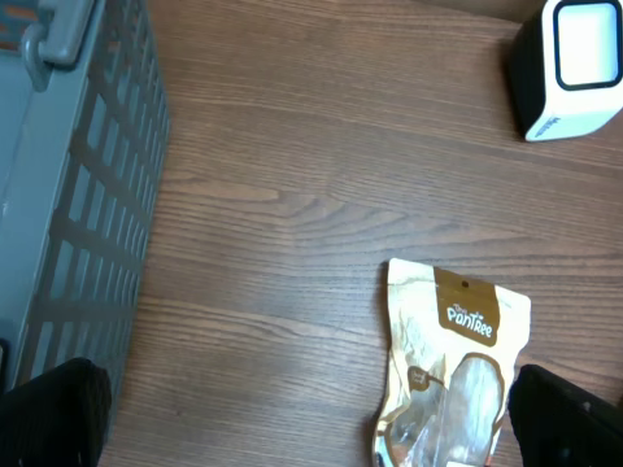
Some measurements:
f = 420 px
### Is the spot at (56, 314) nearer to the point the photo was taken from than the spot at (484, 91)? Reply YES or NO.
YES

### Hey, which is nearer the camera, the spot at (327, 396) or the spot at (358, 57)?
spot at (327, 396)

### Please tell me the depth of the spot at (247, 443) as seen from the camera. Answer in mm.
370

